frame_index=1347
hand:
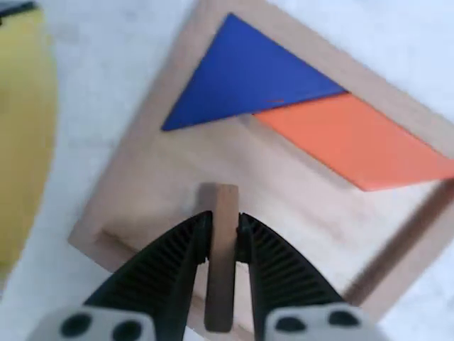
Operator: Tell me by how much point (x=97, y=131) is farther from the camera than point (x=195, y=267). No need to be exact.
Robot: Approximately 0.02 m.
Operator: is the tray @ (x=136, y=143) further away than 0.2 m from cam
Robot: No.
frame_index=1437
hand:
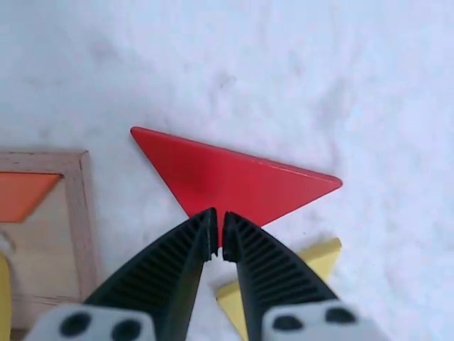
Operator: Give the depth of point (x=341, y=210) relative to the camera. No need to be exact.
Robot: Approximately 0.15 m.
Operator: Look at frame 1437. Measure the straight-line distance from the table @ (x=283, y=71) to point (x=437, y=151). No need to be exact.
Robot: Approximately 0.07 m.
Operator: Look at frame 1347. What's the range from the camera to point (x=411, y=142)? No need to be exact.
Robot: Approximately 0.11 m.
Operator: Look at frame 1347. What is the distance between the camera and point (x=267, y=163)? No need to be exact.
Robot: Approximately 0.12 m.
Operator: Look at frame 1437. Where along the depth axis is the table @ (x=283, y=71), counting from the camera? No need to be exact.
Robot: Approximately 0.13 m.
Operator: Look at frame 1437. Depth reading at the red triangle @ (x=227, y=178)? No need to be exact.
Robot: Approximately 0.14 m.
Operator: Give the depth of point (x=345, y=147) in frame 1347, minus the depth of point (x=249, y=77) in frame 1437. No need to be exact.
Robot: -0.02 m.
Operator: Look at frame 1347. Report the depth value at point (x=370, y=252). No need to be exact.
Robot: Approximately 0.13 m.
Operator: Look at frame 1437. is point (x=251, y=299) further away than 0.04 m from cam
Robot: Yes.
